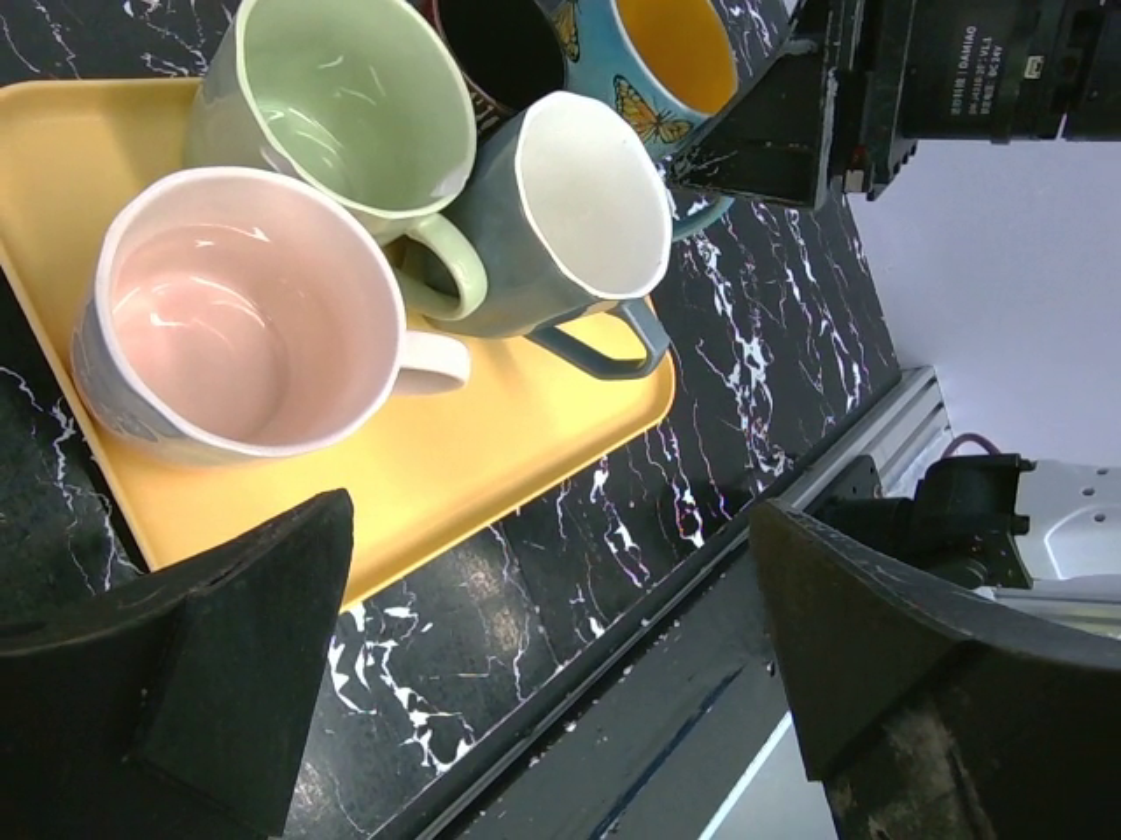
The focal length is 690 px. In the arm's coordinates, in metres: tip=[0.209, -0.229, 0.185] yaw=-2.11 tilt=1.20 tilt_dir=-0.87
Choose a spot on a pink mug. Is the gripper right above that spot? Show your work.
Pink mug: pixel (246, 333)
Going straight down, the gripper lands at: (281, 539)
Error right in the picture: about -0.026 m
Error up in the picture: about 0.080 m
Picture right, in the arm's axes = (cos(yaw), sin(yaw)) = (cos(-2.11), sin(-2.11)) = (-0.513, -0.858)
Picture up, in the arm's axes = (-sin(yaw), cos(yaw)) = (0.858, -0.513)
Move = error right * picture right + error up * picture up = -0.026 * (-0.513, -0.858) + 0.080 * (0.858, -0.513) = (0.082, -0.019) m
Target = tip + move = (0.209, -0.229) + (0.082, -0.019) = (0.291, -0.248) m
Length of the move = sqrt(0.082^2 + (-0.019)^2) = 0.084 m
Lined up (within 0.02 m)? 0.084 >= 0.02, so no
